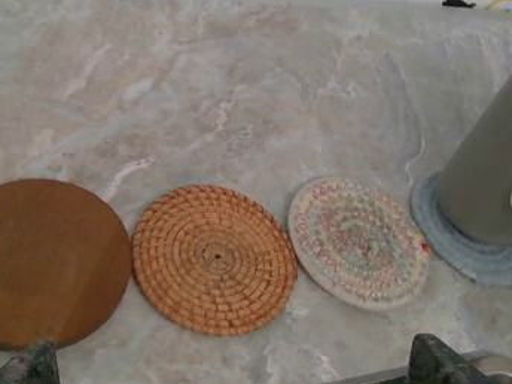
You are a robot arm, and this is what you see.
Which of left or right would make the claim 'the grey ceramic cup isn't on the gripper's ___' the truth, judging by the camera view?
left

The grey ceramic cup would linger in the frame longest under a pan in which direction, right or left?
right

Nudging the brown round coaster near 33,255 so it sits further from the image's vertical centre line means moving it which way, right or left?
left

